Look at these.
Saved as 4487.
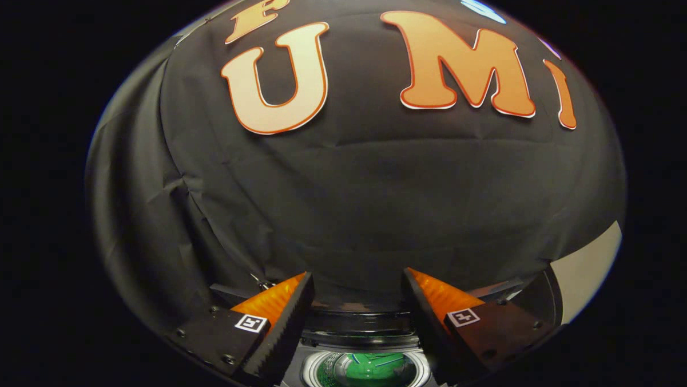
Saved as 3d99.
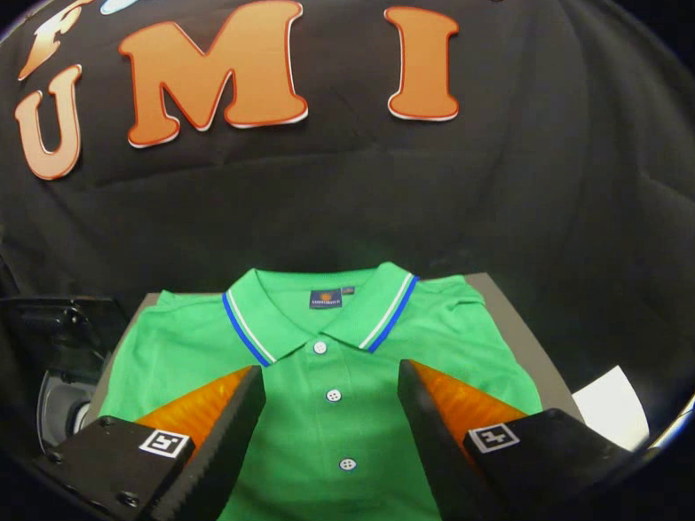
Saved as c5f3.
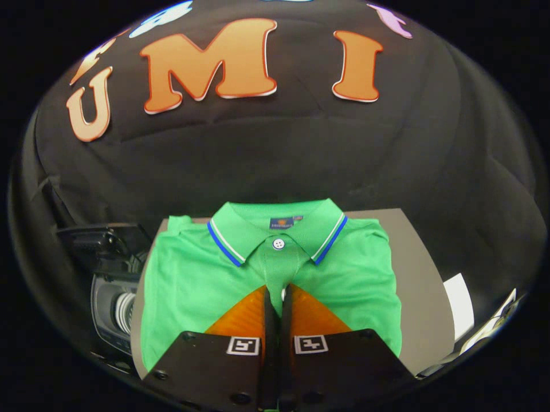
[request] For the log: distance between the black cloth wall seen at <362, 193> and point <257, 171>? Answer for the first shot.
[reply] That's roughly 28.8 cm.
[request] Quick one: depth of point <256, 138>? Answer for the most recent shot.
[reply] About 50.7 cm from the camera.
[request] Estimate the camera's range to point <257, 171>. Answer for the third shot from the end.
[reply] Point <257, 171> sits about 45.9 cm away.
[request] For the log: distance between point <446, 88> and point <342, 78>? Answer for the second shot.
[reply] Roughly 22.1 cm.
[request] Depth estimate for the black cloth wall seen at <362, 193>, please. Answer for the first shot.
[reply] Approximately 43.1 cm.
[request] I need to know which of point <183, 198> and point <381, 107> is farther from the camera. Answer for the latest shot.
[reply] The more distant is point <183, 198>.
